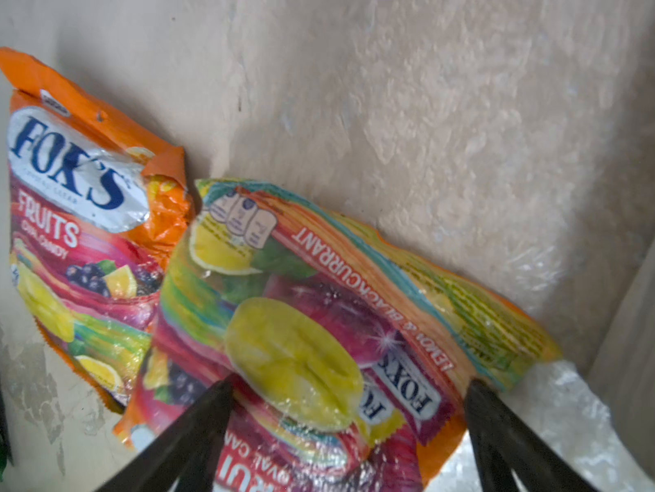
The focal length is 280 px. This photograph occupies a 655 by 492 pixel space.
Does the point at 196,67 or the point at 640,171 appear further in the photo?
the point at 196,67

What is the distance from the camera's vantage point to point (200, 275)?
108mm

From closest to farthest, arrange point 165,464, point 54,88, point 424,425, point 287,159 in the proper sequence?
1. point 165,464
2. point 424,425
3. point 287,159
4. point 54,88

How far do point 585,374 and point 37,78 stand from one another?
0.864 ft

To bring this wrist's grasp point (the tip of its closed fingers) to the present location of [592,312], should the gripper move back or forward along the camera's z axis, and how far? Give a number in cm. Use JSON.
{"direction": "back", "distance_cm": 1.8}

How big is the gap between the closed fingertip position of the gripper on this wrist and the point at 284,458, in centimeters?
2.9

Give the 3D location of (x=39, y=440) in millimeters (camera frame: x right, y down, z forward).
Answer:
(-268, 170, 281)

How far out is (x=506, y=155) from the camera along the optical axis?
0.08 m

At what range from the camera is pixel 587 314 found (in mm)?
77

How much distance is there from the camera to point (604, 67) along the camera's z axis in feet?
0.23

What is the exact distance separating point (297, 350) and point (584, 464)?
97mm

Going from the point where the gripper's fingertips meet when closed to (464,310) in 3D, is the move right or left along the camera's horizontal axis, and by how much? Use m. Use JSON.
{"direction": "right", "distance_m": 0.037}

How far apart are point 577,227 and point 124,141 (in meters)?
0.18

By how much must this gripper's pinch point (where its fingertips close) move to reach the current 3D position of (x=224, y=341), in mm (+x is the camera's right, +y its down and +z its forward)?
(-43, -17, 9)

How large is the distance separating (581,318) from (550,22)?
81 millimetres

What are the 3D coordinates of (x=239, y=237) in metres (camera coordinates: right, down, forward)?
(-0.030, -0.003, 0.098)

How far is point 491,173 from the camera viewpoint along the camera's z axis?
83mm

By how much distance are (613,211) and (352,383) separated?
0.09 meters

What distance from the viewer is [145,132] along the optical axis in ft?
0.46

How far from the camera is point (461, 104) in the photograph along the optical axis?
0.278ft

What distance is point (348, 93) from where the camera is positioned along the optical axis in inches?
4.01

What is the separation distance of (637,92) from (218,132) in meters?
0.15

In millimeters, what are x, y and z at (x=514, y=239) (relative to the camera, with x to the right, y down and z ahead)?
(58, -2, 82)

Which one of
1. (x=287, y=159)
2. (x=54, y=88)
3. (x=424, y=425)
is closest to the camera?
(x=424, y=425)

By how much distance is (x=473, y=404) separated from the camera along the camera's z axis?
8.4 centimetres

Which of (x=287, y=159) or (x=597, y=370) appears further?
(x=287, y=159)

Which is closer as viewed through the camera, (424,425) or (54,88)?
(424,425)
